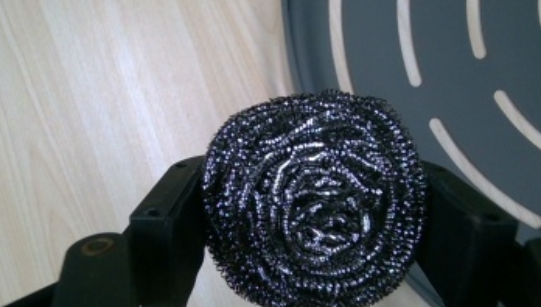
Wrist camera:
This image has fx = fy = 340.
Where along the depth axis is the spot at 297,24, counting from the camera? 20.1 centimetres
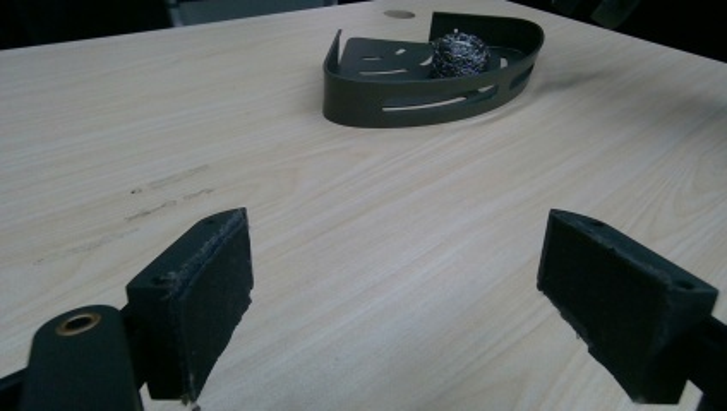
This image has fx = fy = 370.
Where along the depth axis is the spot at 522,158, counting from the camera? 29.2 centimetres
